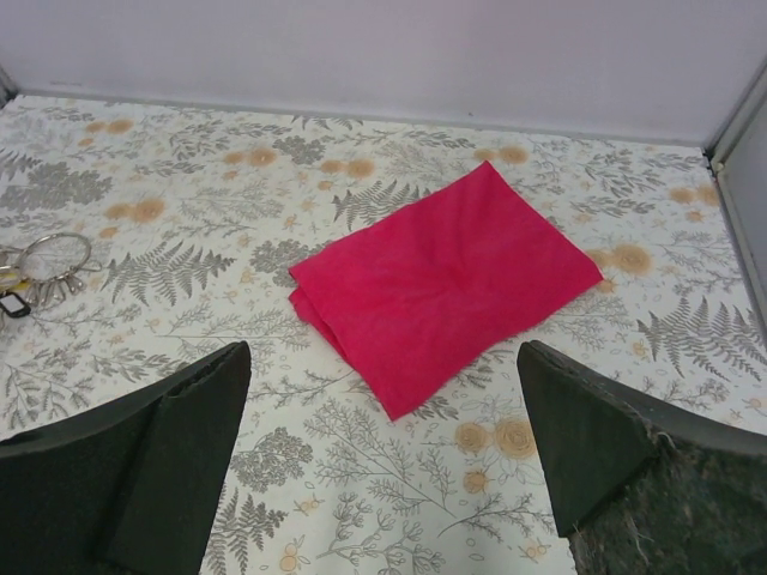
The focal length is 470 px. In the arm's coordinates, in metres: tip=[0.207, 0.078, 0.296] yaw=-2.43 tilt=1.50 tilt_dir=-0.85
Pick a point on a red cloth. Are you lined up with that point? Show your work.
Red cloth: at (464, 268)
Where the gripper would land, going straight down: (404, 522)
Offset right in the image ≈ 0.069 m
Offset up in the image ≈ 0.252 m
Image right, in the arm's axes = (cos(yaw), sin(yaw)) = (cos(-2.43), sin(-2.43)) = (-0.757, -0.653)
Image up, in the arm's axes = (-sin(yaw), cos(yaw)) = (0.653, -0.757)
Move = offset right × image right + offset up × image up = 0.069 × (-0.757, -0.653) + 0.252 × (0.653, -0.757) = (0.112, -0.236) m
Goal = tip + move = (0.207, 0.078) + (0.112, -0.236) = (0.319, -0.158) m
Distance to move = √(0.112² + (-0.236)²) = 0.261 m
Lined up (within 0.02 m)? 0.261 ≥ 0.02, so no
